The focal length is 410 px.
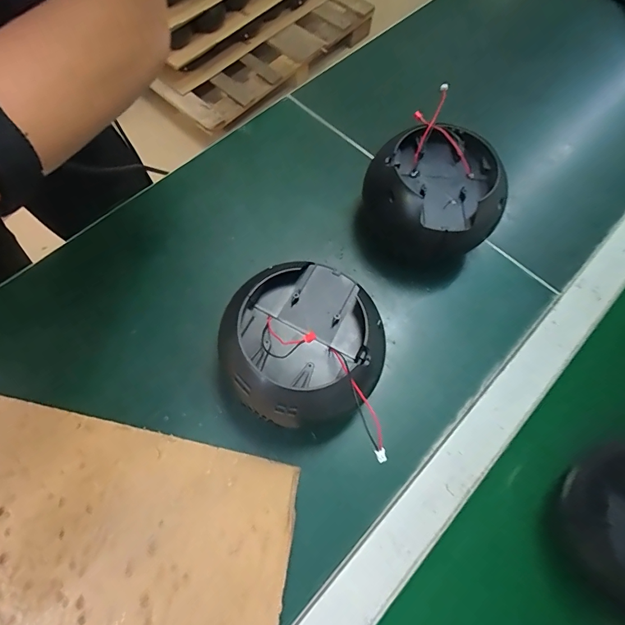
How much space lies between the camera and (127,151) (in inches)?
21.26

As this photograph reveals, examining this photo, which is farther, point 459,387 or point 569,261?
point 569,261

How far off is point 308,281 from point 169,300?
0.532ft

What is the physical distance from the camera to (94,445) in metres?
0.34

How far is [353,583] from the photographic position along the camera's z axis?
323 mm

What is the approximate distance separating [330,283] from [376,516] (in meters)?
0.19

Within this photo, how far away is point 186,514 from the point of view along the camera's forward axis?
32.9 cm

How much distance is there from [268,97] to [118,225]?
3.743 feet

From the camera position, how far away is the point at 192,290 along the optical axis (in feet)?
1.37

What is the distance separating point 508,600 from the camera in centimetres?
46.2

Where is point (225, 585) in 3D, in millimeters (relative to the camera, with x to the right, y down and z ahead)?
(-65, 200, 311)

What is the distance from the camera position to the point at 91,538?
31.6 centimetres

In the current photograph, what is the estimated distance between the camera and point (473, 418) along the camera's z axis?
378mm

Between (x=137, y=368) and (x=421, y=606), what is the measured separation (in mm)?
428

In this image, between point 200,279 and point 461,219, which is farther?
point 200,279

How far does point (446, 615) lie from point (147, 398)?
1.373 feet

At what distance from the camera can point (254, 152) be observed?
468 mm

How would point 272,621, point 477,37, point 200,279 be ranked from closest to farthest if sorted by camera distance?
point 272,621 → point 200,279 → point 477,37

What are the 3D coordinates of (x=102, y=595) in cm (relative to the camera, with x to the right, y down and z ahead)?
(-15.3, 20.4, 30.3)

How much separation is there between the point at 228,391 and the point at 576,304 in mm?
356

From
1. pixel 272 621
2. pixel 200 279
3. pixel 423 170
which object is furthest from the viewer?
pixel 200 279

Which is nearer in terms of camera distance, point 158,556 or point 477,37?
point 158,556

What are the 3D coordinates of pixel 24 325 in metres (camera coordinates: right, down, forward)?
(-0.270, 0.011, 0.371)
